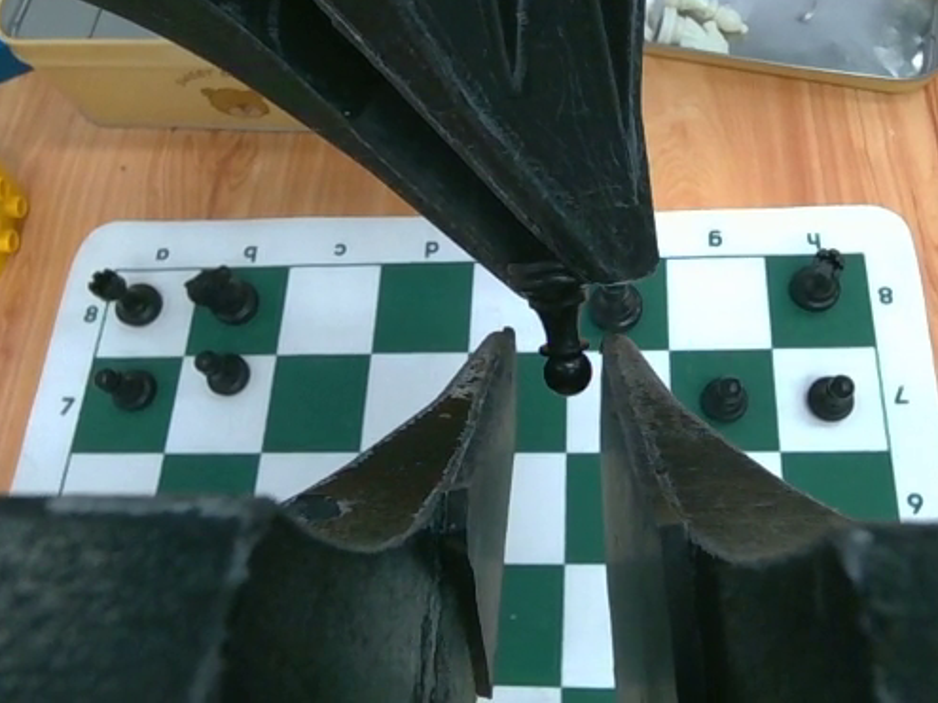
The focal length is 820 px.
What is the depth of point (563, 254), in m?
0.13
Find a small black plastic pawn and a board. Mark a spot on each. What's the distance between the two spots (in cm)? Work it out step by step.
Small black plastic pawn: at (135, 296), depth ≈ 31.6 cm
Board: at (381, 304), depth ≈ 31.7 cm
Offset across the image ≈ 9.6 cm
Depth offset = 31.7 − 31.6 = 0.1 cm
Straight-line distance = √(offset across the image² + depth offset²) = √(9.6² + 0.1²) = 9.6 cm
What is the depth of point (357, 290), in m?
0.32
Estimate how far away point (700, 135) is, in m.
0.34
